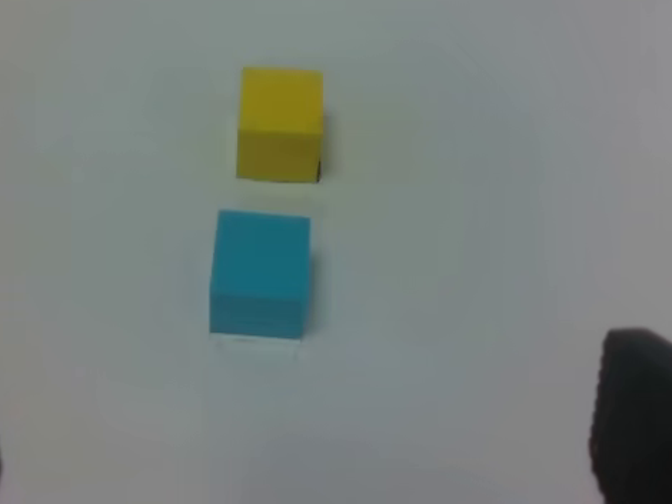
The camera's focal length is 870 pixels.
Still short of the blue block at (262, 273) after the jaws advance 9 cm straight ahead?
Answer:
yep
